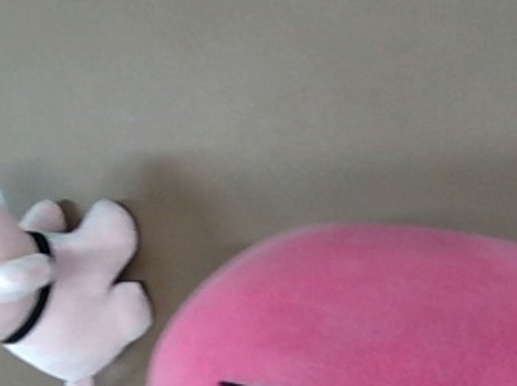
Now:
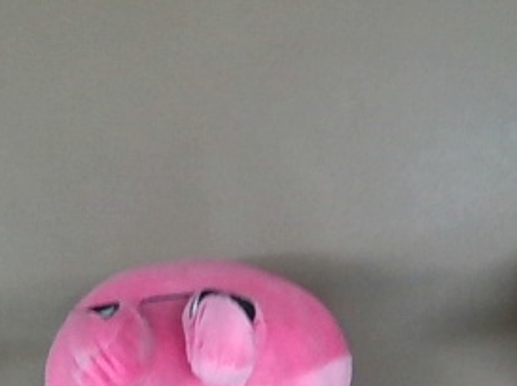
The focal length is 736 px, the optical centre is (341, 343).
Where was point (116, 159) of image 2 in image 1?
[489, 6]
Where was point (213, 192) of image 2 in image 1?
out of view
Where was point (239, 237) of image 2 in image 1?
out of view
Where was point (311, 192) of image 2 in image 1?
out of view
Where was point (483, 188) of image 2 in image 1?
out of view
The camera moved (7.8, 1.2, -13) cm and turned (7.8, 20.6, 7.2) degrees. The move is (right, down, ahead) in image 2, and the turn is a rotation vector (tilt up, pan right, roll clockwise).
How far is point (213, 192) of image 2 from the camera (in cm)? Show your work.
Match in image 1: out of view, so can't triangulate
Estimated depth ≈ 52.1 cm
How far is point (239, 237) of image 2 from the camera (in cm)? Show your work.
Match in image 1: out of view, so can't triangulate
Estimated depth ≈ 52.5 cm
